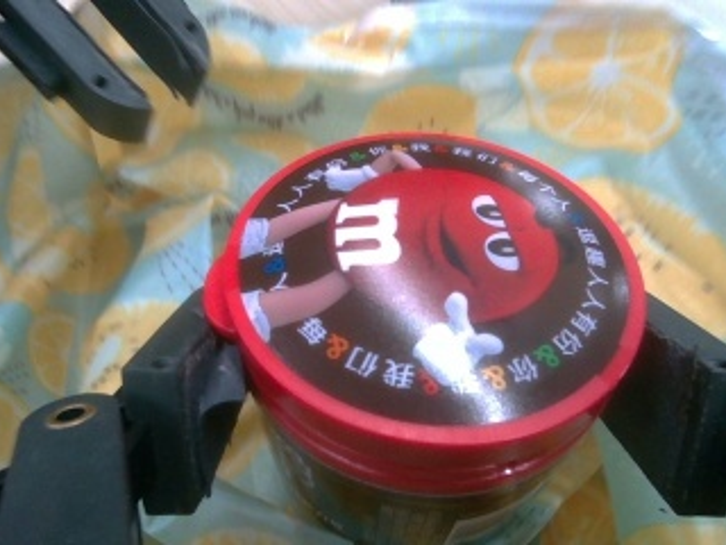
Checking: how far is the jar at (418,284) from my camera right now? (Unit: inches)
I'd estimate 2.9 inches.
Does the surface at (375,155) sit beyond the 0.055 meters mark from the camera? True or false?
True
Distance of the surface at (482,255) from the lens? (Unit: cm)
About 7.7 centimeters from the camera.
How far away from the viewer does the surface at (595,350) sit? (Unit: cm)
It's roughly 6.7 centimeters from the lens.
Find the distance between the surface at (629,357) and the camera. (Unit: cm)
Approximately 6.7 centimeters.
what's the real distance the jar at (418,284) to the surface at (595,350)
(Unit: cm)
My estimate is 2.6 centimeters.
